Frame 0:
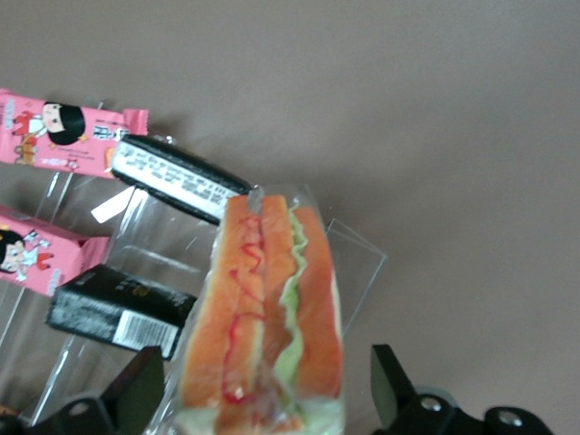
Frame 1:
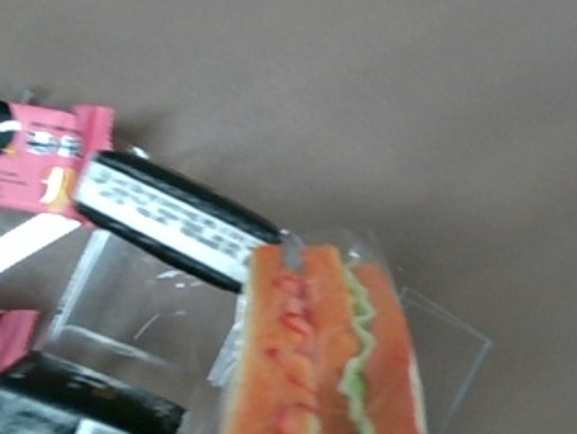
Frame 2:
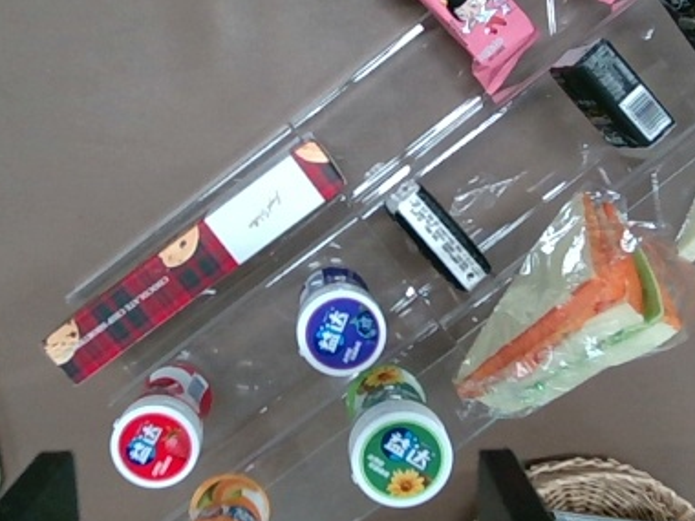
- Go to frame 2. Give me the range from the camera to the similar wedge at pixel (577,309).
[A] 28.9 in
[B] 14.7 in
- B
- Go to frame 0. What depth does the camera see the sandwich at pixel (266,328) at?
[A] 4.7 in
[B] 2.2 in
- A
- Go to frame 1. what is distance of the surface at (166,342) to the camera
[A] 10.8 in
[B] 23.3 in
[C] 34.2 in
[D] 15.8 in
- D
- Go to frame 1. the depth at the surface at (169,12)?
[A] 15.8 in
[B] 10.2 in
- A
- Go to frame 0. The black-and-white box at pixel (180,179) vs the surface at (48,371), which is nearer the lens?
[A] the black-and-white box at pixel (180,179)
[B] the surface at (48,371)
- A
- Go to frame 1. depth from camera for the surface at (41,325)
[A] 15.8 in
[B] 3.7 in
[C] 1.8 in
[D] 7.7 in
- A
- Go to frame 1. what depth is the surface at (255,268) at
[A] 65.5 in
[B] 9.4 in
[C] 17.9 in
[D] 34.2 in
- B
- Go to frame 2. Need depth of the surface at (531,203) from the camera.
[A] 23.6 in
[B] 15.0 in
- A
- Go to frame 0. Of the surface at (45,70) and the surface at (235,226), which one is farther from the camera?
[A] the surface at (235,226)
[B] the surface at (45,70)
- B
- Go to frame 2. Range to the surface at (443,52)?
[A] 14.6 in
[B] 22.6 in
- B
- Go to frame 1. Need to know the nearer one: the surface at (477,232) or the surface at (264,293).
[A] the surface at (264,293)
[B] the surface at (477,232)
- A
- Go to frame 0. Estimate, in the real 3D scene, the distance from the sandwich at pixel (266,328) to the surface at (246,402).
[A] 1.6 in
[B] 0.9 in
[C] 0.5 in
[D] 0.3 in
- B
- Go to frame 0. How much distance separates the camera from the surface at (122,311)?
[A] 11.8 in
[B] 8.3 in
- B
